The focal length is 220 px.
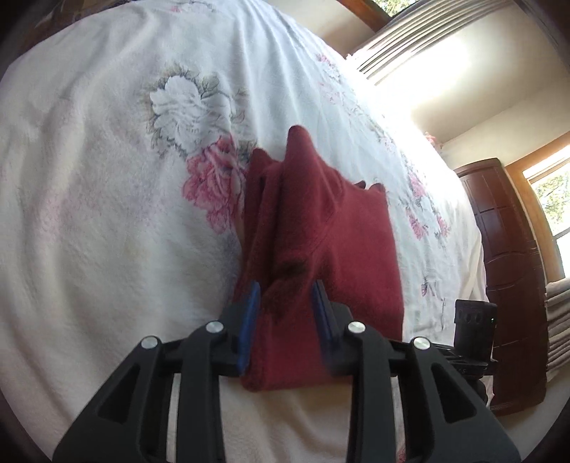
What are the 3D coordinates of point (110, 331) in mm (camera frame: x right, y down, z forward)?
(-122, 67, 103)

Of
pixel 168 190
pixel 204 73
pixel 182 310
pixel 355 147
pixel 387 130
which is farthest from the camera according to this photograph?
pixel 387 130

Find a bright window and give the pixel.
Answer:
[555,192]

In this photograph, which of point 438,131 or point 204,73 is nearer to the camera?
point 204,73

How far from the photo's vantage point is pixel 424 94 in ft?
4.026

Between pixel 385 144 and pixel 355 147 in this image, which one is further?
pixel 385 144

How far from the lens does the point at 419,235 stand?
0.549 metres

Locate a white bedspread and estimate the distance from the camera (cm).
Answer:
(107, 213), 13.0 cm

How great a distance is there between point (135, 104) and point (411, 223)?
2.157 ft

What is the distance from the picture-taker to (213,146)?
22.1cm

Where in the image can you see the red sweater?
[338, 231]

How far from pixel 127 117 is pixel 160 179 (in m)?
0.093

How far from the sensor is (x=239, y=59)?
1.130 ft

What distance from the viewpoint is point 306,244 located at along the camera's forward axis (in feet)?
0.564

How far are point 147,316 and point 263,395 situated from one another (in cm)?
12.0

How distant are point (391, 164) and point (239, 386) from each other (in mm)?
705

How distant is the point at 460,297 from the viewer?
63.3 centimetres

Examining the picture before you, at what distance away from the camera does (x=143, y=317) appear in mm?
124

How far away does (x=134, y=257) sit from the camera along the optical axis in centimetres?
13.6

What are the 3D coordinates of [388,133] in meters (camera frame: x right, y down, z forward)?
(0.400, -0.397, 0.733)

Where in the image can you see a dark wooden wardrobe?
(506, 249)
